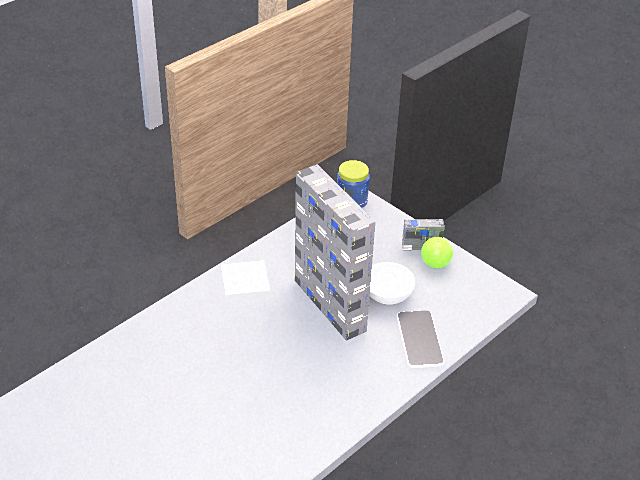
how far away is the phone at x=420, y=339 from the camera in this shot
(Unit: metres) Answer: 2.13 m
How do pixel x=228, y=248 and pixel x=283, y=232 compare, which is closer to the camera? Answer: pixel x=283, y=232
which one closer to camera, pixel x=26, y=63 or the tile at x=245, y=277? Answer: the tile at x=245, y=277
